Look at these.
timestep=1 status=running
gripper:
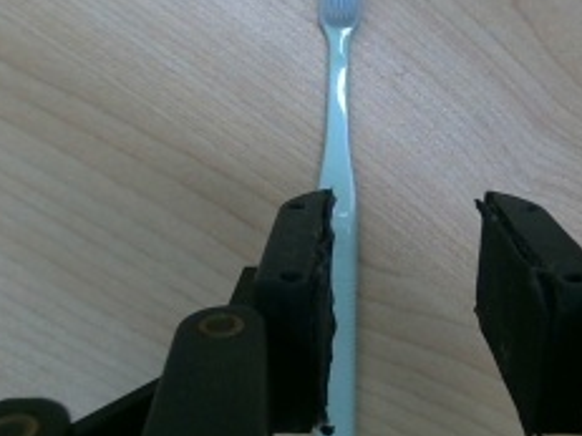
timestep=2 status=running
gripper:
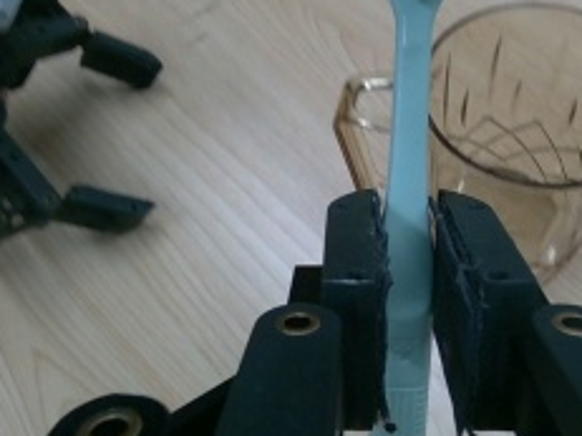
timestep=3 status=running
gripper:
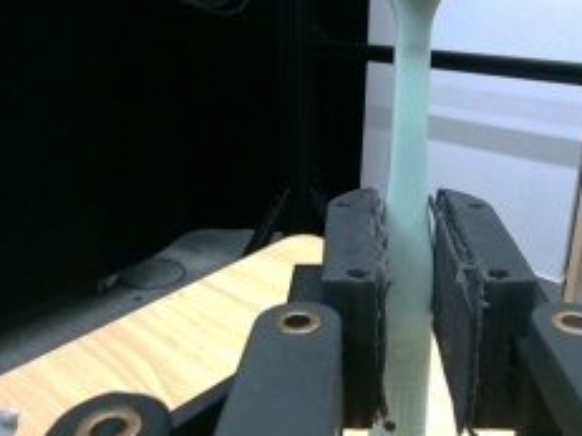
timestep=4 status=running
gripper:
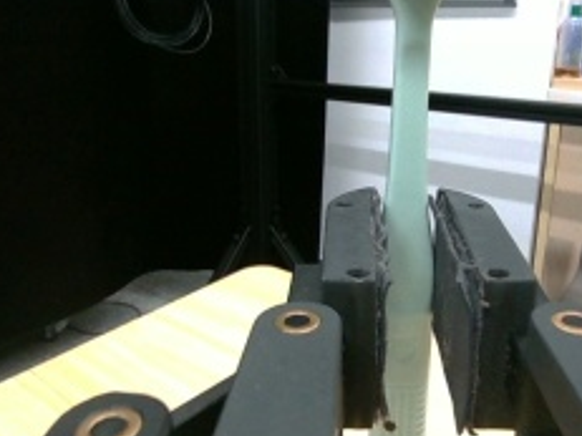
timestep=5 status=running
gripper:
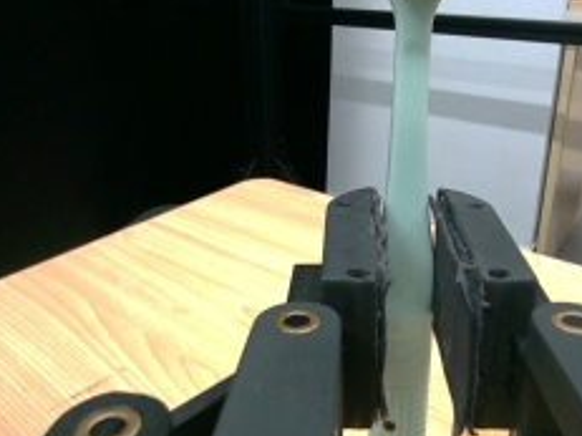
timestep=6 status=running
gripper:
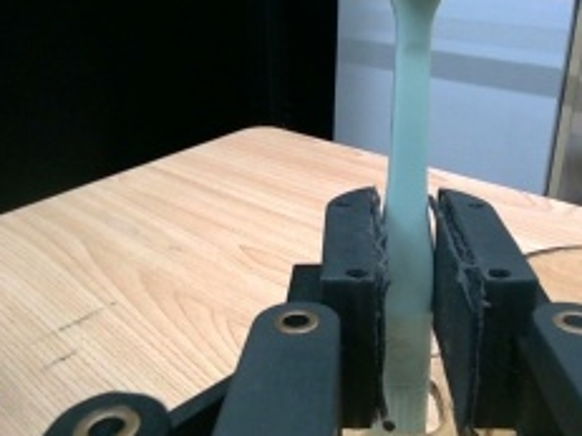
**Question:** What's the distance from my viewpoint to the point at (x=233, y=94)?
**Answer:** ~1.668 metres

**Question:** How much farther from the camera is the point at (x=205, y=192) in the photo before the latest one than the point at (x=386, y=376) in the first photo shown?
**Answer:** 1.548 metres

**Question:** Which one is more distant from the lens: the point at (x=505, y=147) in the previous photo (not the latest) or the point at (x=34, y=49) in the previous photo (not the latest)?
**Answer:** the point at (x=505, y=147) in the previous photo (not the latest)

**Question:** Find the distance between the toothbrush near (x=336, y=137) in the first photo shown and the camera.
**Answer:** ~0.162 metres

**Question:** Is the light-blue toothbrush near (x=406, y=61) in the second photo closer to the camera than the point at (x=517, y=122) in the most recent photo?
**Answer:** yep

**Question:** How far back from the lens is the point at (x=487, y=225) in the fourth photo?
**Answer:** ~0.089 metres

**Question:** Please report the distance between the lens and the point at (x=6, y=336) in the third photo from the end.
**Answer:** ~1.377 metres

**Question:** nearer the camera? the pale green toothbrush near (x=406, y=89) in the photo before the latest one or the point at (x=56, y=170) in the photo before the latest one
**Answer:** the pale green toothbrush near (x=406, y=89) in the photo before the latest one

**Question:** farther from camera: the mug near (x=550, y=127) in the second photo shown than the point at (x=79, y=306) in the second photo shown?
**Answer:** nope

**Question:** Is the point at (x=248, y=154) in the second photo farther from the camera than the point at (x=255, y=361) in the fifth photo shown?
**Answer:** yep

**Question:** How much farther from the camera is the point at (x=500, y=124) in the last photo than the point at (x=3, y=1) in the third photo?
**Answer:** 0.304 metres

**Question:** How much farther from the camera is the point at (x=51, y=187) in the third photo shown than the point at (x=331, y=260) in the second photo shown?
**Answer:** 1.254 metres

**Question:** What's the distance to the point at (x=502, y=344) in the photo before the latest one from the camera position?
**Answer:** ~0.075 metres

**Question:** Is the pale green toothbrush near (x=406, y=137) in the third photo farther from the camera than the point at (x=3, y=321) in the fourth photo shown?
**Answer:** nope

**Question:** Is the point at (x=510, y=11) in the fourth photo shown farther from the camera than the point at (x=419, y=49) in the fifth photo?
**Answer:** yep

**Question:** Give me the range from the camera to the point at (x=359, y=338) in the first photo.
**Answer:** ~0.174 metres

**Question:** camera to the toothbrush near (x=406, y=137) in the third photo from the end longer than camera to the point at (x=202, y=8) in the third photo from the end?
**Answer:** nope

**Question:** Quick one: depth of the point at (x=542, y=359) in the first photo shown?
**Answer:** ~0.072 metres

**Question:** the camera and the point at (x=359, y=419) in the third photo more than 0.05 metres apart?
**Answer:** yep

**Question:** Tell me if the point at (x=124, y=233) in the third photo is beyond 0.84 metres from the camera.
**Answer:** yep

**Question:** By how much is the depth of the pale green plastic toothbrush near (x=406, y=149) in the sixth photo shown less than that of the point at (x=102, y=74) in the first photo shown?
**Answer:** 0.064 metres

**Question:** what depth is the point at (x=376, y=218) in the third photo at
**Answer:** ~0.097 metres

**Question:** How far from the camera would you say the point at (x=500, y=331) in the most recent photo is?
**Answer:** ~0.074 metres

